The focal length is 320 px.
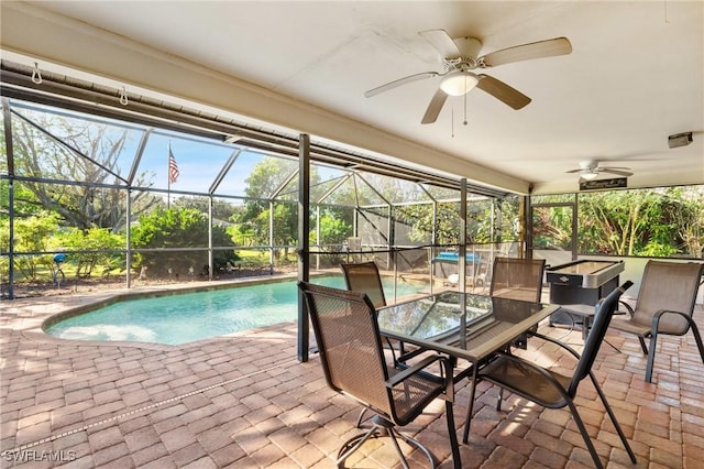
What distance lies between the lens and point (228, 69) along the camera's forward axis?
2672 millimetres

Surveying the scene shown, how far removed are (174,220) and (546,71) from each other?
343 inches

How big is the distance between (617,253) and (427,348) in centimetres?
835

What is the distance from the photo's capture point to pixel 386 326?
2387mm

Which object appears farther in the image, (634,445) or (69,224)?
(69,224)

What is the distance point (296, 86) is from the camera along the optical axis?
9.68 ft

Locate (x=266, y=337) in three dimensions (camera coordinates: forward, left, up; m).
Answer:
(4.26, 1.12, -1.35)

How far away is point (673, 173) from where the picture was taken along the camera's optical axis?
271 inches

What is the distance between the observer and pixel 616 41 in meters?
2.17

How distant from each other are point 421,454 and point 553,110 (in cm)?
353

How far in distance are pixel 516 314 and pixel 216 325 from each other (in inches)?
209

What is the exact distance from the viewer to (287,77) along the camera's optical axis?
278 cm

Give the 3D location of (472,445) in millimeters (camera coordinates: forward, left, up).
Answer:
(2100, -779, -1362)

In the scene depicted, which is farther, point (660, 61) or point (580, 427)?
point (660, 61)

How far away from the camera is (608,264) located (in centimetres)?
570

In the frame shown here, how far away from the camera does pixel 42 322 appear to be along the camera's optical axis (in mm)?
4703

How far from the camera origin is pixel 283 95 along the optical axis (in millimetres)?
3158

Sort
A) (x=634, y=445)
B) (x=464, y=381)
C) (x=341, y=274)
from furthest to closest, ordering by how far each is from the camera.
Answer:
(x=341, y=274) > (x=464, y=381) > (x=634, y=445)

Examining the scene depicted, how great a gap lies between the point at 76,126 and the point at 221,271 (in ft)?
15.5

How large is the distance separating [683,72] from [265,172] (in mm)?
7909

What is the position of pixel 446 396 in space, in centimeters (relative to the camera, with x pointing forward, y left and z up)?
(178, -52, -89)

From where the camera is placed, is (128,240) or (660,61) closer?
(660,61)

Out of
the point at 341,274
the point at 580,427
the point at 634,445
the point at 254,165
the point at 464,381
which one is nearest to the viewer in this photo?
the point at 580,427
